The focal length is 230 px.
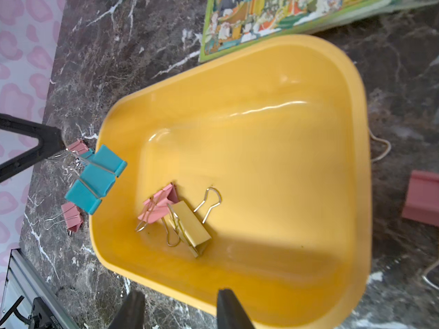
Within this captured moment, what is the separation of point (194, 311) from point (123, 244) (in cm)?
9.9

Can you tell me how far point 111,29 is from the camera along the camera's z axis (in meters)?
0.40

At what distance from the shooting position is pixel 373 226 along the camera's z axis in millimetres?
174

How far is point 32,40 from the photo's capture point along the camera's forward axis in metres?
0.52

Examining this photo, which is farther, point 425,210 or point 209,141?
point 209,141

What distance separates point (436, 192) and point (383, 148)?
0.04m

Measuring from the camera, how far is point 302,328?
0.406ft

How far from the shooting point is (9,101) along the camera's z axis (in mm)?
494

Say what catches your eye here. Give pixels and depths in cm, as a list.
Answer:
- storage box (260,143): 21.7 cm
- teal clip (96,178): 16.6 cm
- pink clip (158,205): 24.2 cm
- table (423,71): 17.6 cm
- yellow clip (191,225): 22.4 cm

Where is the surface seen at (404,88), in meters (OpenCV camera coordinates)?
(0.118, -0.046, 0.179)

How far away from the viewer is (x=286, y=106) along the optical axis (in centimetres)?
21.1

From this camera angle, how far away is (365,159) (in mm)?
123

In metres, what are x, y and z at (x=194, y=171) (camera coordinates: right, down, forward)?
(-0.029, 0.007, 0.249)

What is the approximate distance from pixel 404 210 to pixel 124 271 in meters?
0.20

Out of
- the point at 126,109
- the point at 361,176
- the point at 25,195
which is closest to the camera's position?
the point at 361,176

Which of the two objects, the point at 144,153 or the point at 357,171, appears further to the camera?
the point at 144,153

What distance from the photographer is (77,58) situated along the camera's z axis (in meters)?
0.46

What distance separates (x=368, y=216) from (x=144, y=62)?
0.32m
